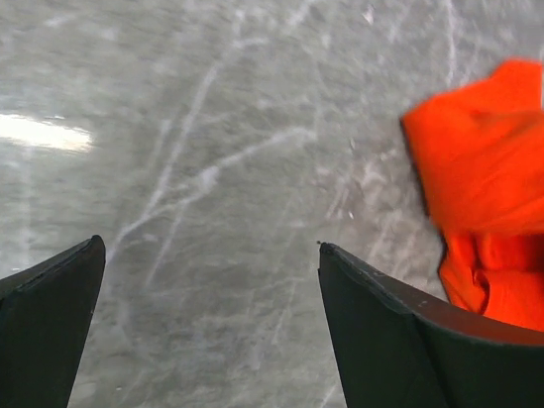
[INFO] lateral correction for the orange cloth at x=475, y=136: right
[INFO] the orange cloth axial distance ahead of gripper: 15 centimeters
